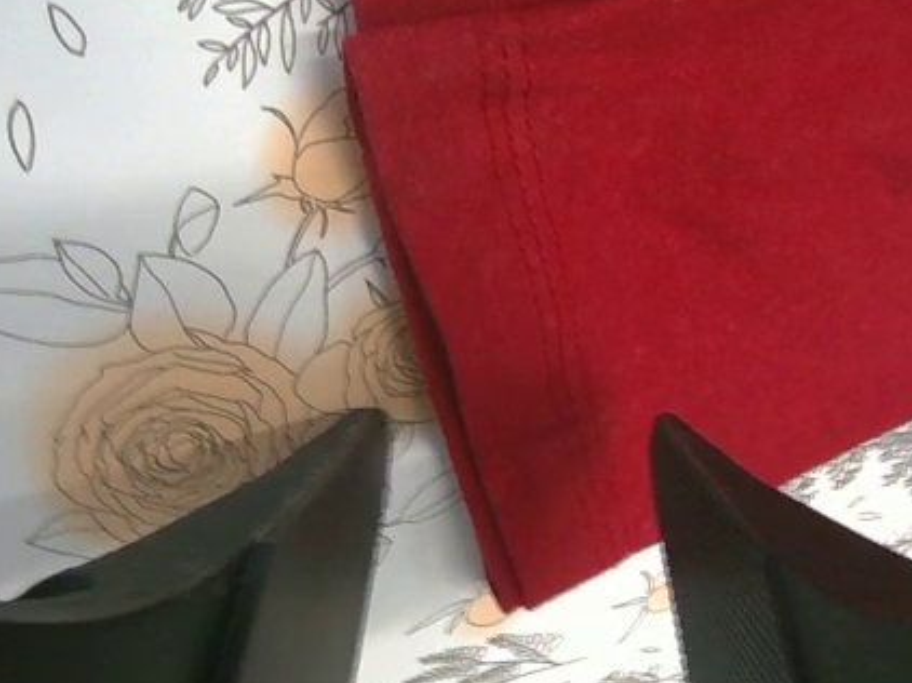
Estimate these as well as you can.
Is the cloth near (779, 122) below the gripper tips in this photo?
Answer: No.
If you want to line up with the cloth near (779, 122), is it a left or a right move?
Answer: For the cloth near (779, 122), it's right.
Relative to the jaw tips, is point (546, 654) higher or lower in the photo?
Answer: Point (546, 654) is lower in the photo.
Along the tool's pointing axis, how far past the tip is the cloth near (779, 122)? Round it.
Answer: 4 centimeters in the pointing direction.
